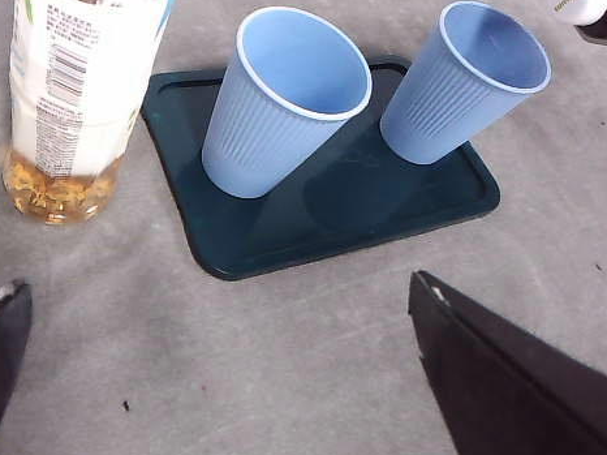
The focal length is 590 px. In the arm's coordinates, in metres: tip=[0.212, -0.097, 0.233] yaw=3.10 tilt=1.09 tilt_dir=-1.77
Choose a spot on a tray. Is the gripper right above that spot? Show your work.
Tray: pixel (356, 196)
Going straight down, the gripper lands: below the image
Error right in the image ≈ 0.156 m
Error up in the image ≈ 0.194 m
Image right, in the arm's axes = (cos(yaw), sin(yaw)) = (cos(3.10), sin(3.10)) = (-0.999, 0.042)
Image up, in the arm's axes = (-sin(yaw), cos(yaw)) = (-0.042, -0.999)
Move = error right × image right + error up × image up = 0.156 × (-0.999, 0.042) + 0.194 × (-0.042, -0.999) = (-0.164, -0.187) m
New position = tip + move = (0.212, -0.097) + (-0.164, -0.187) = (0.048, -0.284) m
Length of the move = √((-0.164)² + (-0.187)²) = 0.249 m
Lined up (within 0.02 m)? 0.249 ≥ 0.02, so no
